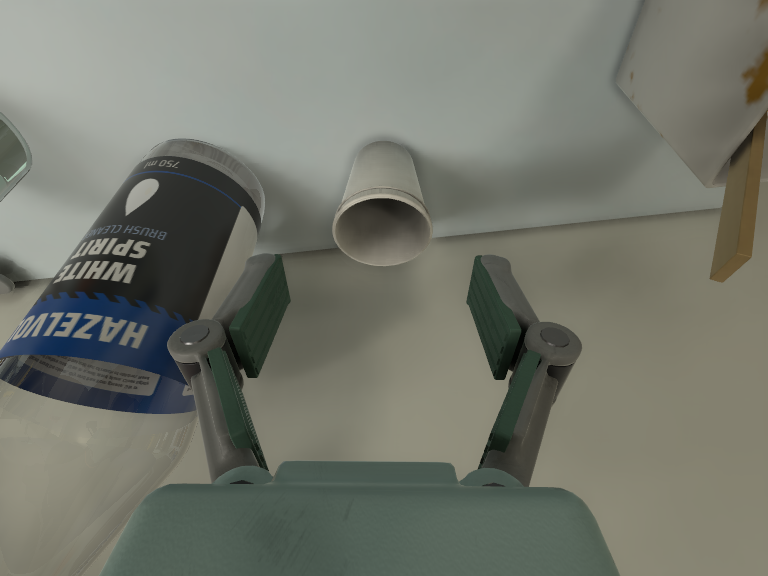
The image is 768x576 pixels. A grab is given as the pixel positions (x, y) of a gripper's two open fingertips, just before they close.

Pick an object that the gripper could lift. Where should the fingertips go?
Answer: [[319, 196], [447, 198]]

